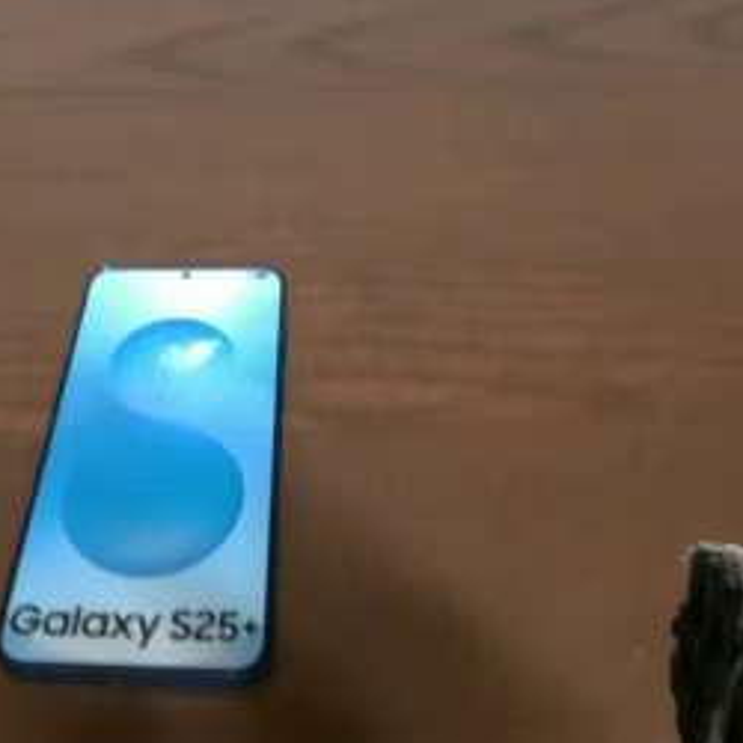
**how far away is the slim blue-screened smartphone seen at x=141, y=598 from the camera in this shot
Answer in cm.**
It's 27.0 cm away.

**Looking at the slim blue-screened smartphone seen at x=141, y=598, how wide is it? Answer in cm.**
Something like 7.5 cm.

